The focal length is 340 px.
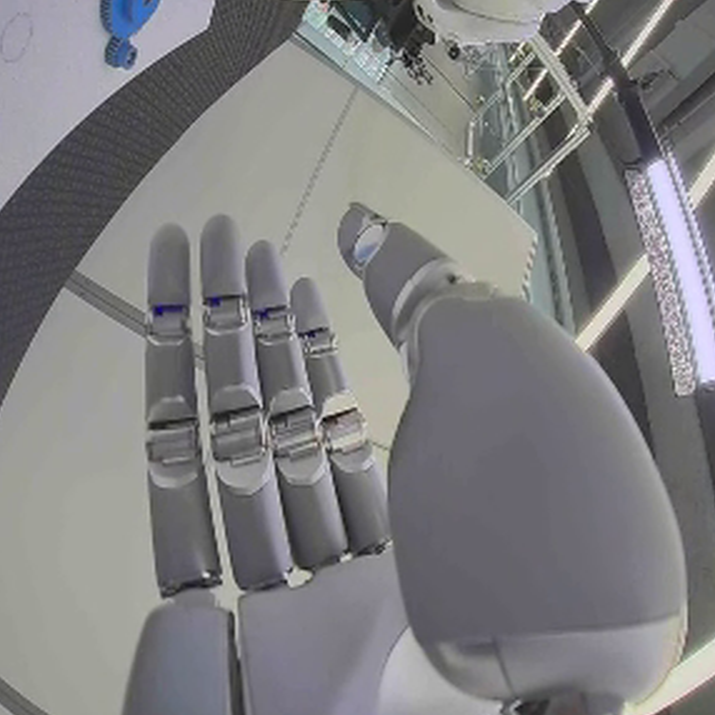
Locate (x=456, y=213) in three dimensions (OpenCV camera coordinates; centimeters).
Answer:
(41.3, -49.6, 135.9)

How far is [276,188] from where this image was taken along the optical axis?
4.039 ft

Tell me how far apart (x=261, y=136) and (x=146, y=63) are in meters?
1.067

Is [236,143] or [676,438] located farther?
[676,438]

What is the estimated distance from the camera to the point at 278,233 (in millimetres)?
1261

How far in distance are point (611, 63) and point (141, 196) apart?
152.5cm

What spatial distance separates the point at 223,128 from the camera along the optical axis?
1154mm

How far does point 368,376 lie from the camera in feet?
4.551

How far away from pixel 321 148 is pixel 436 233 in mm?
543

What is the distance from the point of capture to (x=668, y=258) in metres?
0.434

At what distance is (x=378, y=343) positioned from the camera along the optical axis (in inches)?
54.37

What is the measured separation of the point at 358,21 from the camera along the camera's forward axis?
1.406 m

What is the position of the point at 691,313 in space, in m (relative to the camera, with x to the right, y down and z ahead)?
(0.568, -0.060, 0.398)

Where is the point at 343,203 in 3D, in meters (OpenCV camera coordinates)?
(-0.062, -0.477, 1.276)

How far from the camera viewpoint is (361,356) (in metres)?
1.378

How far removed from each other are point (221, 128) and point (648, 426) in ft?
8.819

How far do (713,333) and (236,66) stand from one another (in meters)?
0.858

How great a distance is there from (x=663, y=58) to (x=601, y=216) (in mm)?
1743

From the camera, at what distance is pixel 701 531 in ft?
4.005
